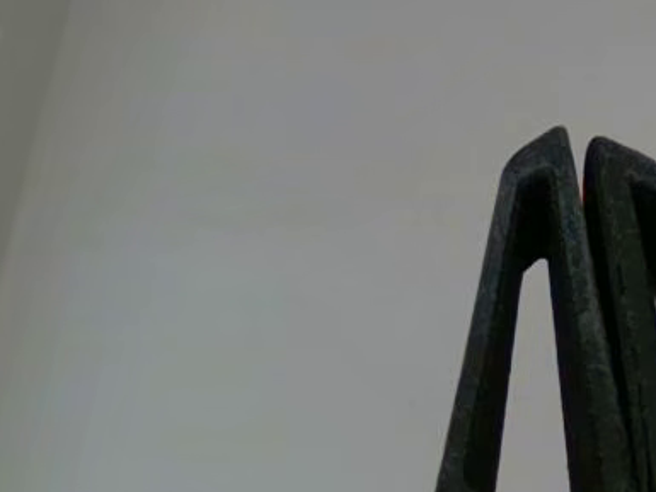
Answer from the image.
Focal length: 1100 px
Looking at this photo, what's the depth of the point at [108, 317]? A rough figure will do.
The camera sees the point at [108, 317] at a depth of 32 cm.
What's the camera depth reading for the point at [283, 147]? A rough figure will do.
The point at [283, 147] lies at roughly 35 cm from the camera.
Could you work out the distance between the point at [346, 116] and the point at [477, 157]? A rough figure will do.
A string stretched from the point at [346, 116] to the point at [477, 157] would measure 4 cm.
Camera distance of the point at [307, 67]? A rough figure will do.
Along the camera's viewing axis, the point at [307, 67] is 36 cm out.
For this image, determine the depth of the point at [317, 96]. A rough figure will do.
In this image, the depth of the point at [317, 96] is roughly 36 cm.
